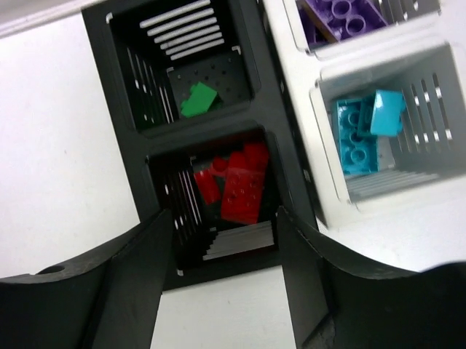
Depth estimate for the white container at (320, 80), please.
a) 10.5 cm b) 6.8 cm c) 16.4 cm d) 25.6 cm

c)

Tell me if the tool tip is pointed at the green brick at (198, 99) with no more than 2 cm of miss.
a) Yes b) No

b)

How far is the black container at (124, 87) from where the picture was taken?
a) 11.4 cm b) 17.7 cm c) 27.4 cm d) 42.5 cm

b)

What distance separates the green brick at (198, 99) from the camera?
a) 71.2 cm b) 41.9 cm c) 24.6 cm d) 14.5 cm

c)

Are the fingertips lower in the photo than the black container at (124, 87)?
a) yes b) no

a)

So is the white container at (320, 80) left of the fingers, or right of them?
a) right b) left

a)

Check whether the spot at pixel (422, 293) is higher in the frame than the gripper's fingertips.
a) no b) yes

a)

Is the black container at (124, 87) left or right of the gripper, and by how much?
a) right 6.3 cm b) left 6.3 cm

b)

